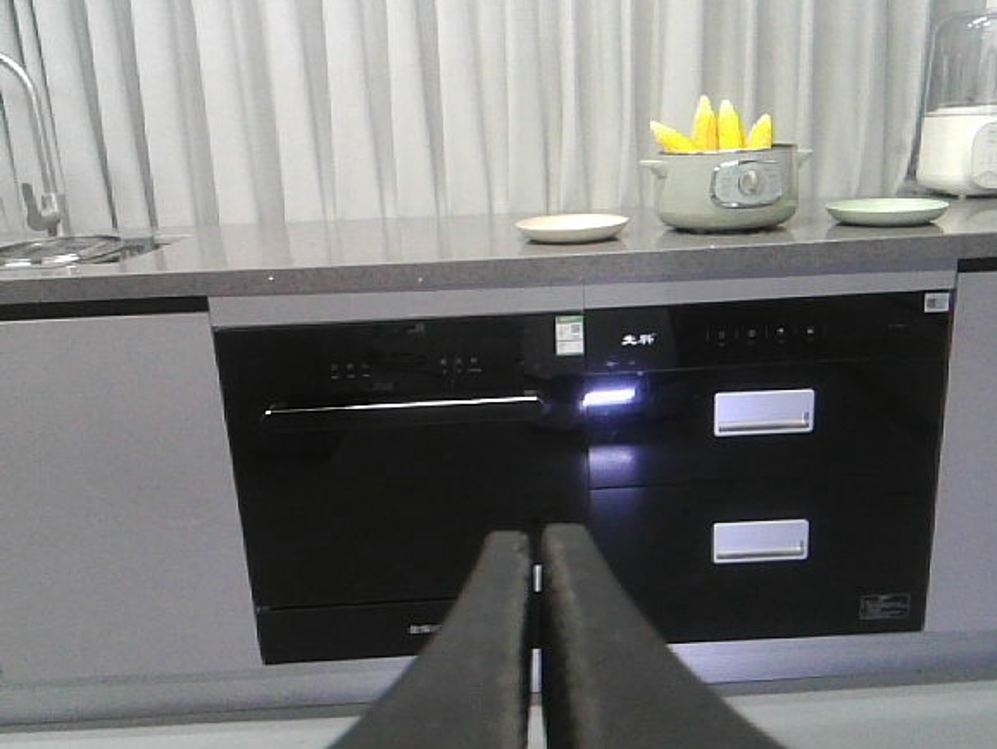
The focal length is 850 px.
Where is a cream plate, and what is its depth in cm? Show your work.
Pixel: (573, 228)
Endpoints: (516, 228), (623, 228)
Size in pixels = 623 - 516 = 107 px
Physical size ≈ 18.1 cm
Depth = focal length · physical size / size in pixels = 850 · 18.1 / 107 = 143.8 cm
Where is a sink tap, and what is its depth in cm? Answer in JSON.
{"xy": [49, 206], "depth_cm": 173.9}
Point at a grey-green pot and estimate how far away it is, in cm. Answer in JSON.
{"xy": [725, 185], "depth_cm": 139.1}
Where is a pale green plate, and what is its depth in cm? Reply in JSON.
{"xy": [885, 211], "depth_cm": 143.5}
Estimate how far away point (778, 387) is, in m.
1.398
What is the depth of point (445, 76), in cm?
184.0
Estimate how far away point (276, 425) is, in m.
1.379
